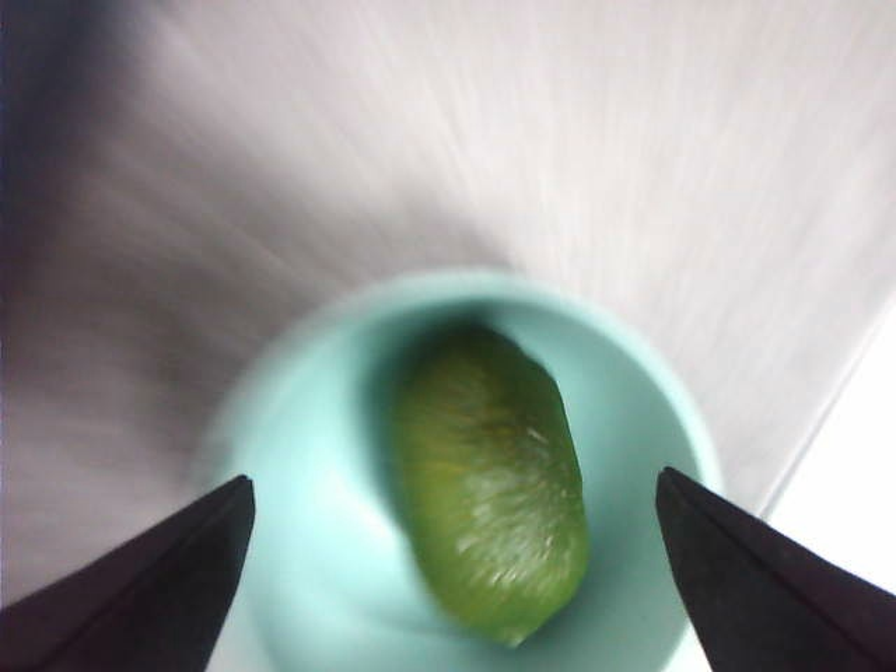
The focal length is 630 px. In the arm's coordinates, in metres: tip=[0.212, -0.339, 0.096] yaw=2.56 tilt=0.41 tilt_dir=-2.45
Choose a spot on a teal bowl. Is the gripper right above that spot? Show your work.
Teal bowl: pixel (324, 562)
Going straight down, the gripper lands at: (445, 461)
Error right in the image ~ -0.033 m
Error up in the image ~ -0.036 m
Image right, in the arm's axes = (cos(yaw), sin(yaw)) = (cos(2.56), sin(2.56)) = (-0.836, 0.549)
Image up, in the arm's axes = (-sin(yaw), cos(yaw)) = (-0.549, -0.836)
Move = error right * image right + error up * image up = -0.033 * (-0.836, 0.549) + (-0.036) * (-0.549, -0.836) = (0.047, 0.012) m
New position = tip + move = (0.212, -0.339) + (0.047, 0.012) = (0.259, -0.327) m
Distance to move = sqrt(0.047**2 + 0.012**2) = 0.049 m
Lined up (within 0.02 m)? 0.049 >= 0.02, so no
